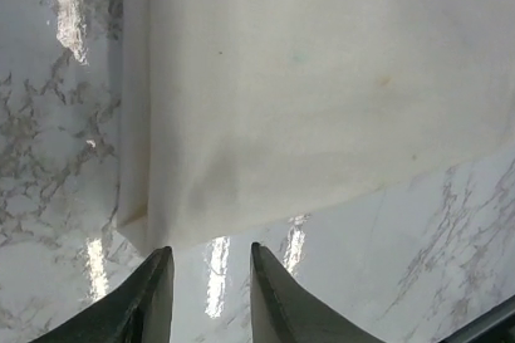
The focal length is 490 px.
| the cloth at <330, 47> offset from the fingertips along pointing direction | 2.6 inches |
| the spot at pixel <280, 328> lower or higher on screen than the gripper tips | lower |
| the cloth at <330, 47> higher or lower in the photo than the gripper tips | higher |
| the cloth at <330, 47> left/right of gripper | right |
